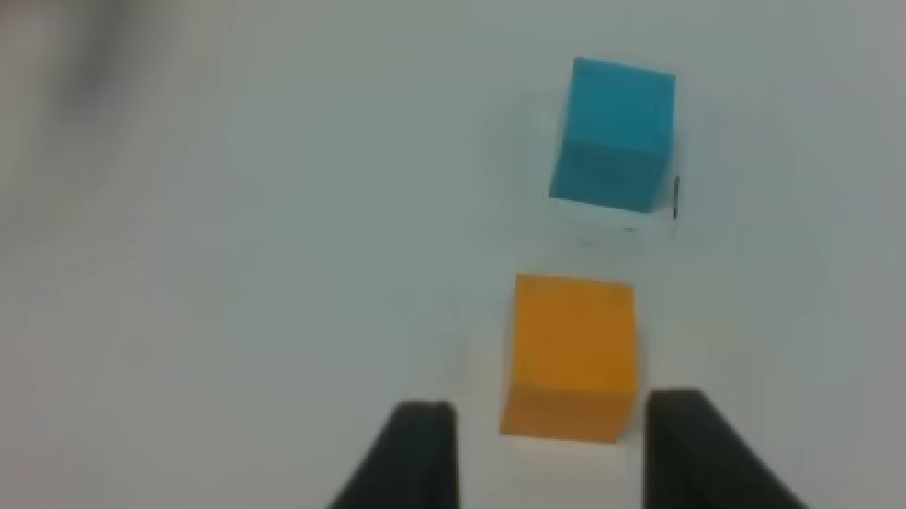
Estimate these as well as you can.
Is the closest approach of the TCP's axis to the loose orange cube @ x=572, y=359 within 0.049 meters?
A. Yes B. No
B.
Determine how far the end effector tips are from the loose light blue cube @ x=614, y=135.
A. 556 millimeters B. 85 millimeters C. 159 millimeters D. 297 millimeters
D.
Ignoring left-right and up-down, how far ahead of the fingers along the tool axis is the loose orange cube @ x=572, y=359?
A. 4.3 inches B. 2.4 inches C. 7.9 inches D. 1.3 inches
C.
